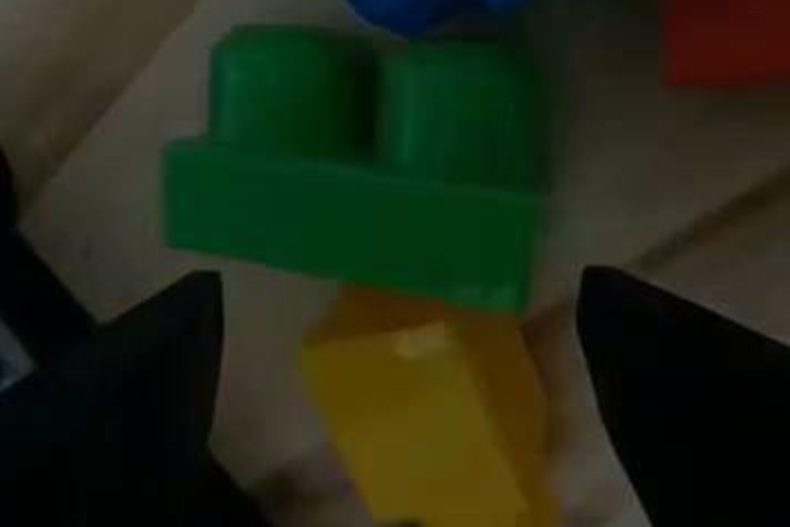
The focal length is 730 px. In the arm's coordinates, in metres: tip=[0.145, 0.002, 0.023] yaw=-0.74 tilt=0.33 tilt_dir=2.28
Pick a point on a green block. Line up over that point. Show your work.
Green block: at (360, 166)
Where the gripper would land: (425, 269)
Error right in the picture ≈ -0.012 m
Error up in the picture ≈ 0.016 m
Picture right, in the arm's axes = (cos(yaw), sin(yaw)) = (cos(-0.74), sin(-0.74)) = (0.738, -0.674)
Picture up, in the arm's axes = (-sin(yaw), cos(yaw)) = (0.674, 0.738)
Move = error right × picture right + error up × picture up = -0.012 × (0.738, -0.674) + 0.016 × (0.674, 0.738) = (0.002, 0.020) m
Goal = tip + move = (0.145, 0.002) + (0.002, 0.020) = (0.147, 0.022) m
Length of the move = √(0.002² + 0.020²) = 0.02010 m
Lined up before the move (within 0.02 m)? 0.02010 ≥ 0.02, so no
